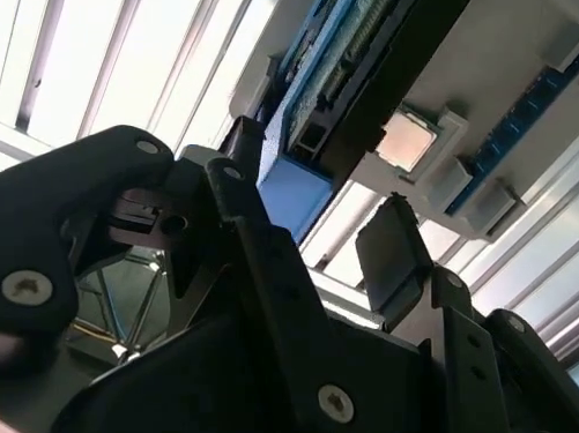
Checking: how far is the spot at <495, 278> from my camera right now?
Estimated at 37.1 cm.
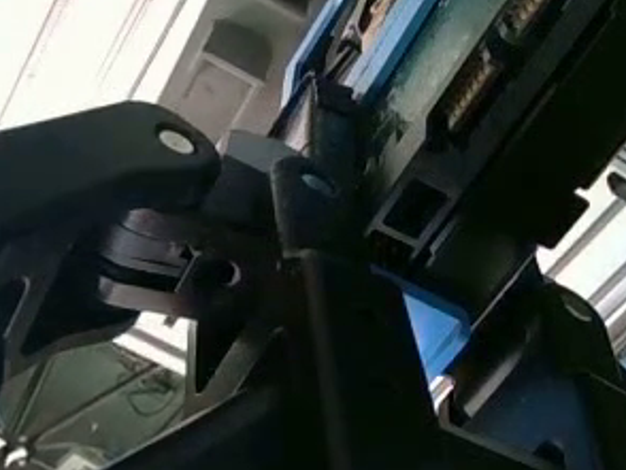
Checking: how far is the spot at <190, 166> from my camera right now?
Estimated at 10.8 cm.
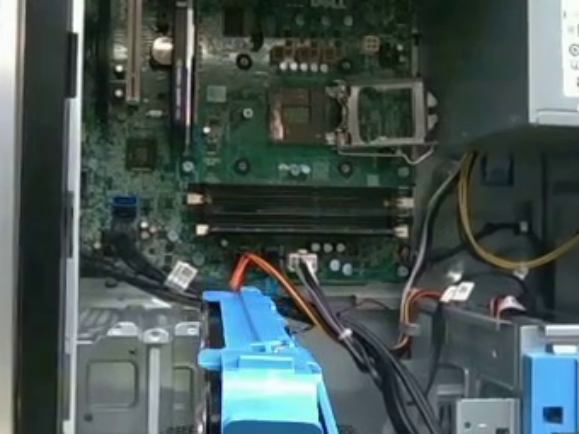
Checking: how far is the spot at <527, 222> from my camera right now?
Estimated at 53.1 cm.
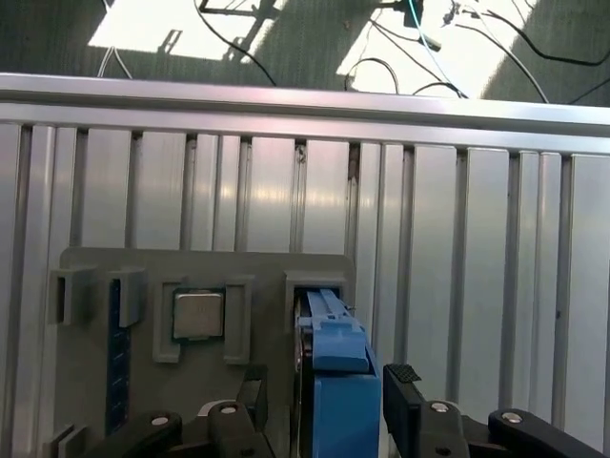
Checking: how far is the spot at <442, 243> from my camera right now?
Estimated at 27.9 cm.
